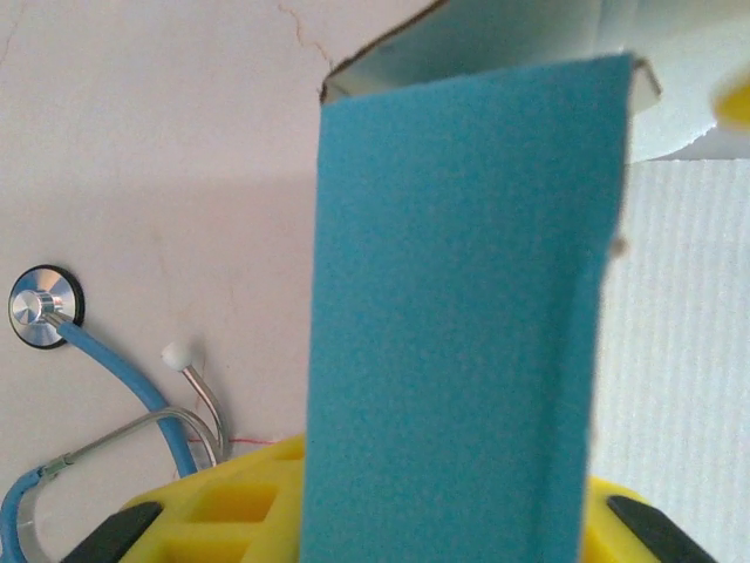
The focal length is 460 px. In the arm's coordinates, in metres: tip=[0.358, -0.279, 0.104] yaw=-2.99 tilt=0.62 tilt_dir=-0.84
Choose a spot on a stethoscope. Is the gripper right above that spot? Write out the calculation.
Stethoscope: pixel (45, 304)
Spot straight below the gripper: (464, 386)
Offset right in the picture ~ -0.220 m
Offset up in the picture ~ 0.034 m
Picture right, in the arm's axes = (cos(yaw), sin(yaw)) = (cos(-2.99), sin(-2.99)) = (-0.989, -0.151)
Picture up, in the arm's axes = (-sin(yaw), cos(yaw)) = (0.151, -0.989)
Move = offset right * picture right + offset up * picture up = -0.220 * (-0.989, -0.151) + 0.034 * (0.151, -0.989) = (0.223, 0.000) m
Target = tip + move = (0.358, -0.279) + (0.223, 0.000) = (0.581, -0.279) m
Length of the move = sqrt(0.223**2 + 0.000**2) = 0.223 m
Lined up (within 0.02 m)? 0.223 >= 0.02, so no
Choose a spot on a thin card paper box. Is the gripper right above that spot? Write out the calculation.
Thin card paper box: pixel (470, 188)
Spot straight below the gripper: (464, 386)
Offset right in the picture ~ 0.027 m
Offset up in the picture ~ 0.039 m
Picture right, in the arm's axes = (cos(yaw), sin(yaw)) = (cos(-2.99), sin(-2.99)) = (-0.989, -0.151)
Picture up, in the arm's axes = (-sin(yaw), cos(yaw)) = (0.151, -0.989)
Move = offset right * picture right + offset up * picture up = 0.027 * (-0.989, -0.151) + 0.039 * (0.151, -0.989) = (-0.021, -0.043) m
Target = tip + move = (0.358, -0.279) + (-0.021, -0.043) = (0.337, -0.322) m
Length of the move = sqrt((-0.021)**2 + (-0.043)**2) = 0.048 m
Lined up (within 0.02 m)? 0.048 >= 0.02, so no
